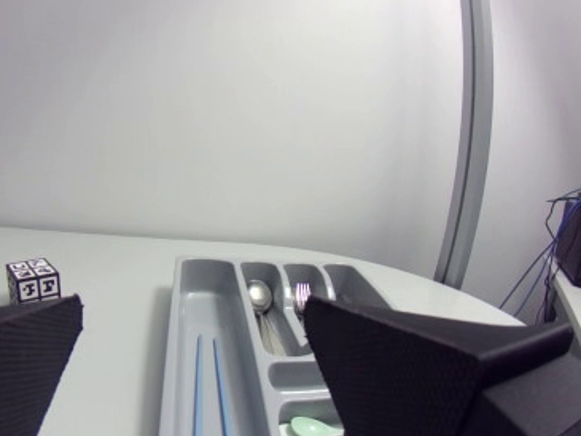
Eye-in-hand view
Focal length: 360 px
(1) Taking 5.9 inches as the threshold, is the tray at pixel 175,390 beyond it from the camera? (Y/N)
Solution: Y
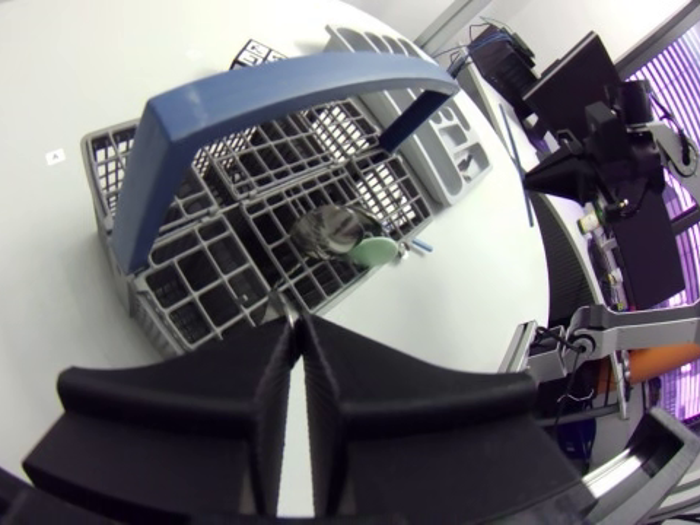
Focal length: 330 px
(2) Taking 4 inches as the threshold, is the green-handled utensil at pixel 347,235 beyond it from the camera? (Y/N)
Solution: Y
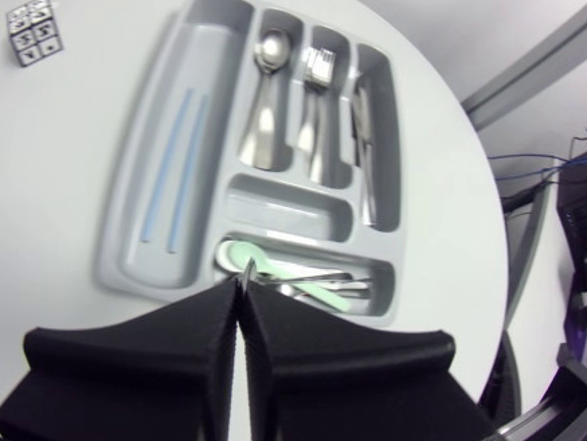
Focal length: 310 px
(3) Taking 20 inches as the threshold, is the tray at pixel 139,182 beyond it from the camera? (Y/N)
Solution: N
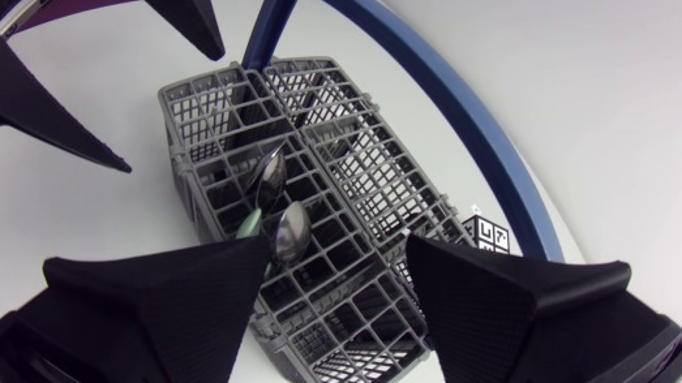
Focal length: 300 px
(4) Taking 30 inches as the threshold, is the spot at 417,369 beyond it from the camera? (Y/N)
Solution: N
